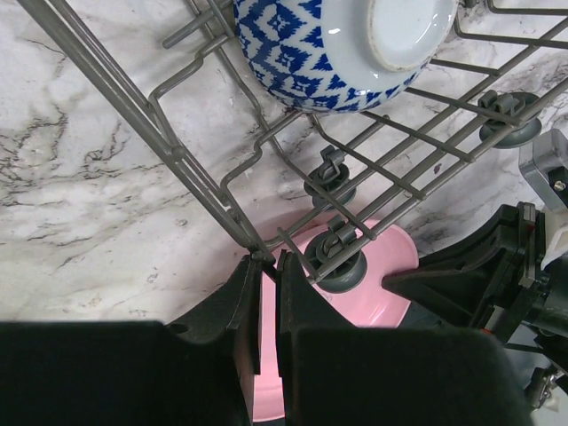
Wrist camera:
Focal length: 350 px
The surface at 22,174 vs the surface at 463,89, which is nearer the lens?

The surface at 22,174.

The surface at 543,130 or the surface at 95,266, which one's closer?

The surface at 95,266.

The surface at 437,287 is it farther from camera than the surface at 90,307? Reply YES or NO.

YES.

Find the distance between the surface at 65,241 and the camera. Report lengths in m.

0.193 meters.

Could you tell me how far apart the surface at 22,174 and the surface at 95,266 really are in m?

0.066 meters.

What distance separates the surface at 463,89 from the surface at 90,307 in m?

0.308 meters.

